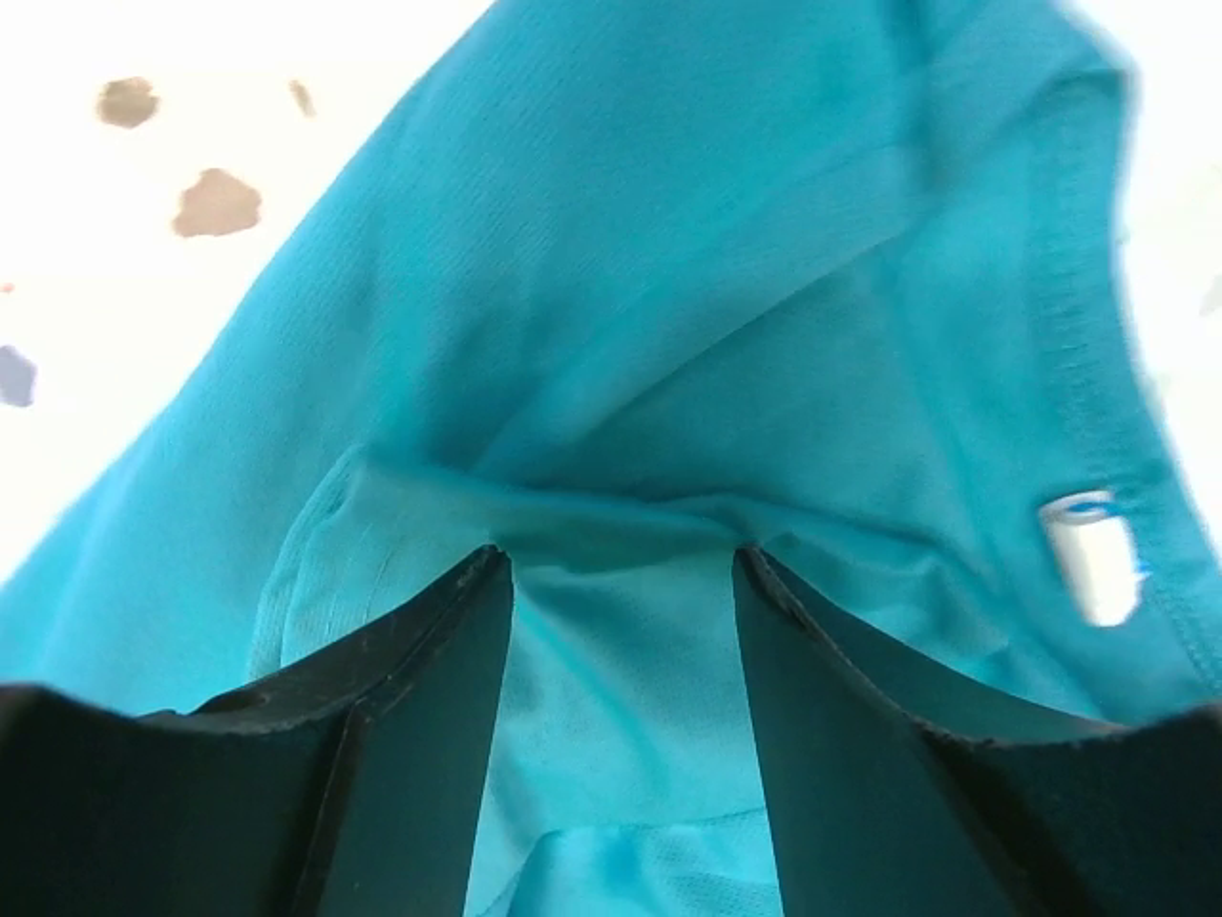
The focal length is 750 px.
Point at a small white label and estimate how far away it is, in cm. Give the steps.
Position in the image: (1083, 524)
Edge pixels: (1062, 572), (1133, 545)
Apparent span = √((1133 − 1062)² + (572 − 545)²) = 76 px
True span ≈ 1.4 cm
Distance from the camera = focal length × true span ÷ apparent span = 750 × 1.4 ÷ 76 = 13.8 cm
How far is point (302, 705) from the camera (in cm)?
7.1
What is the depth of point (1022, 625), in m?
0.155
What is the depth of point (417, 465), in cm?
14.8
